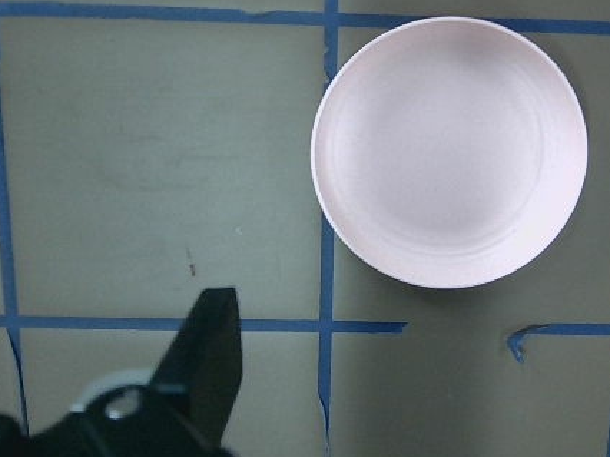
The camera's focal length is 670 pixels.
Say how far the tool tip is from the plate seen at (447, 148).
34.1 cm
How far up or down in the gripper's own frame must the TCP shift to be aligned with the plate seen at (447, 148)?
down: 3.6 cm
